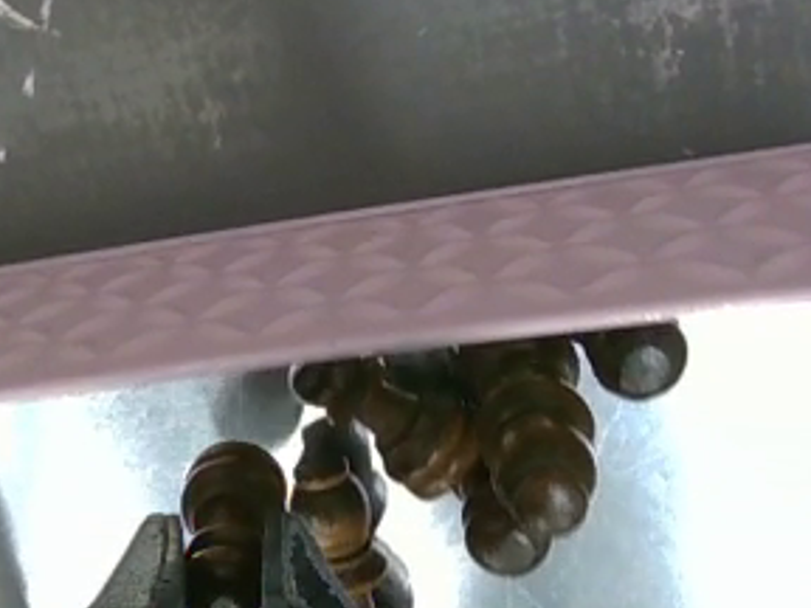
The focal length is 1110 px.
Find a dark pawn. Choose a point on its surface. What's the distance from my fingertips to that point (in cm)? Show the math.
Where the fingertips would meet: at (231, 536), depth ≈ 14.9 cm
Dark pawn: at (637, 361), depth ≈ 13.2 cm
Forward = object depth − fingertip depth = 13.2 − 14.9 = -1.7 cm
Right of the fingertips ≈ 4.9 cm
Down from the fingertips ≈ -2.3 cm
Total distance = √(forward² + right² + down²) = √((-1.7)² + 4.9² + (-2.3)²) = 5.7 cm
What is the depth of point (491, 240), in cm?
13.6
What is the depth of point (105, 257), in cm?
16.4
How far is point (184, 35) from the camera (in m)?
0.15
